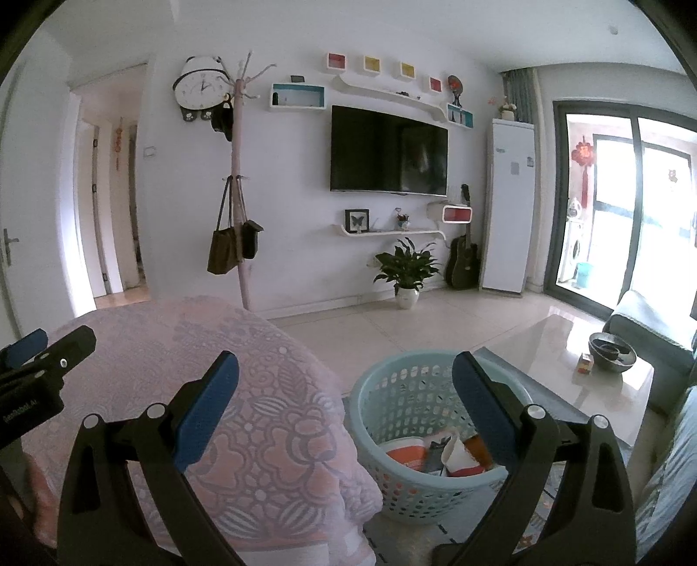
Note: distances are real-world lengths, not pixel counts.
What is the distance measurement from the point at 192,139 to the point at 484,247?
2.59m

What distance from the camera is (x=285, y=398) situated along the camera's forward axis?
0.23 metres

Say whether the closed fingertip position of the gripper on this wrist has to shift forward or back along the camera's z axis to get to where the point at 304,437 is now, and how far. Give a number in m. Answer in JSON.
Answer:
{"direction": "forward", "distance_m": 0.059}

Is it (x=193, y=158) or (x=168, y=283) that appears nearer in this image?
(x=193, y=158)

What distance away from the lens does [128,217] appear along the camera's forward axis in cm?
235.7

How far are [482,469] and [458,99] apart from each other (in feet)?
8.84

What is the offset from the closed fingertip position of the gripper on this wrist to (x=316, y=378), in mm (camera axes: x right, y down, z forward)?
(-34, 60, 131)

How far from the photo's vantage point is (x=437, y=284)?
2.46 m

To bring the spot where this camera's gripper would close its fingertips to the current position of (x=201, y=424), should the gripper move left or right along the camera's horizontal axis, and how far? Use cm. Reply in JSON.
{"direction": "left", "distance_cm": 5.0}

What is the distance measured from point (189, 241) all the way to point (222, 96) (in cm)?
97.5

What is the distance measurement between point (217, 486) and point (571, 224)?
11.184ft

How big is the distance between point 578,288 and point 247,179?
331.9cm

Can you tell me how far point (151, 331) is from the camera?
1.026 feet

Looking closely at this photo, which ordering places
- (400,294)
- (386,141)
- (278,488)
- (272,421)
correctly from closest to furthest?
(278,488) < (272,421) < (386,141) < (400,294)

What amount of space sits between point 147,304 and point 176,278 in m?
1.40

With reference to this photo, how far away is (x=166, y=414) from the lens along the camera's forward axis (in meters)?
0.06

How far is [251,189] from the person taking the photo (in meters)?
1.58

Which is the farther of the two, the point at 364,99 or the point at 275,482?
the point at 364,99

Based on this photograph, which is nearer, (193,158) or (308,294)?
(193,158)

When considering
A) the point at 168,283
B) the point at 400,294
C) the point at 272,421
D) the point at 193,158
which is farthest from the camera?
the point at 400,294

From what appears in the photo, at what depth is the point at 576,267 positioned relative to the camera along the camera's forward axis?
2362 mm

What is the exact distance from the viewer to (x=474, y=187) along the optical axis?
2320mm

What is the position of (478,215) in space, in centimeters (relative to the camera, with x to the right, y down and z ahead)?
(131.0, -69.2, 243.2)

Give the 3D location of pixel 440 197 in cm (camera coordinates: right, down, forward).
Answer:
(80.3, -76.0, 217.3)

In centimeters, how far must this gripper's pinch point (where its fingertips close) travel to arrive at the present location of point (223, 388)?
6.3

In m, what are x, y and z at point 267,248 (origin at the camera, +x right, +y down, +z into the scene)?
(-0.548, -0.235, 1.747)

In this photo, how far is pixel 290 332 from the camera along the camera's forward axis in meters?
1.73
